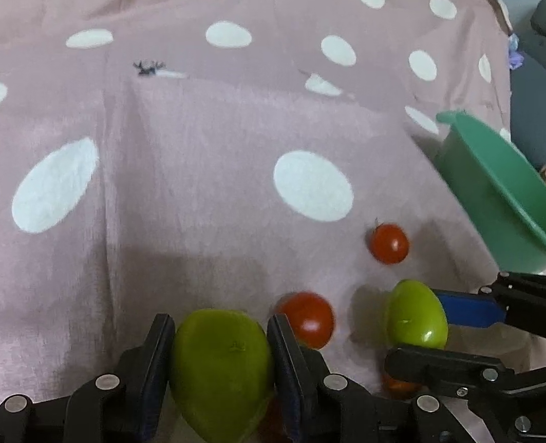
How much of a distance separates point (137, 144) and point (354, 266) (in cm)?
16.4

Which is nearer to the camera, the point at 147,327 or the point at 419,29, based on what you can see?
the point at 147,327

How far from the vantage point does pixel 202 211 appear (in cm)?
19.3

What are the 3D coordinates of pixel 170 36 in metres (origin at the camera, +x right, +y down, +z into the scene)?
(-0.134, -0.267, 0.378)

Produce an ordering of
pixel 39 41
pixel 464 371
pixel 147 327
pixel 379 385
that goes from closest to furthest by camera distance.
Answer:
pixel 464 371 < pixel 147 327 < pixel 379 385 < pixel 39 41

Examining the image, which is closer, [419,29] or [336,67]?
[336,67]

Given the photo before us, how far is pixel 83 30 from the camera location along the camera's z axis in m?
0.337

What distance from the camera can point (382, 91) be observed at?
47.4 cm

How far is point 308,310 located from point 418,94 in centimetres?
54.1

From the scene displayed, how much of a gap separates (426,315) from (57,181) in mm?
208

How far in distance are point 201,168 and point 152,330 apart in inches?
5.46

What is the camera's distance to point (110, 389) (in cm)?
6.5

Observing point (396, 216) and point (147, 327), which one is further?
point (396, 216)

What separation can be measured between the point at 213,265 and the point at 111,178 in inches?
2.91

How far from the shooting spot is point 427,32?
53.7 cm

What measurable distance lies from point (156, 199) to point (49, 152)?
8.7 centimetres

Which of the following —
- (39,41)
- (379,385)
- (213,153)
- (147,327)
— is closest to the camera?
(147,327)

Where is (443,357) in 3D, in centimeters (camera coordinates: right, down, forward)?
(7.3, 5.3, 10.9)

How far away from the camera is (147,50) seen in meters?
0.339

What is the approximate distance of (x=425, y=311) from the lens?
0.129m

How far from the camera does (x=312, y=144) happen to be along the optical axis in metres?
0.275

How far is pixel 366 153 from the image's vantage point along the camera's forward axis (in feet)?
0.944

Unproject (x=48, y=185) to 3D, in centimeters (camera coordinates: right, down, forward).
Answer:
(-13.2, -2.4, 15.3)
